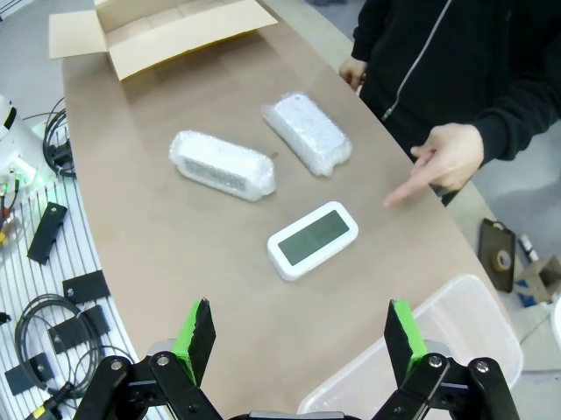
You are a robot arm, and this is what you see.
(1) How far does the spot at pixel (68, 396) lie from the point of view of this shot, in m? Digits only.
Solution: 0.471
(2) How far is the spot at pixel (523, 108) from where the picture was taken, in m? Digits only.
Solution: 0.391
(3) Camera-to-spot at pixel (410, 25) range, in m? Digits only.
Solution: 0.511
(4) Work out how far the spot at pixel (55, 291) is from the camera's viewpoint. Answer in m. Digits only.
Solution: 0.571
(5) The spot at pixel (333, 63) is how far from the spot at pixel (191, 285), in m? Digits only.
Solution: 1.871
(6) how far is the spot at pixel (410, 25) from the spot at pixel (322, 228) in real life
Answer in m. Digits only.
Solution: 0.444
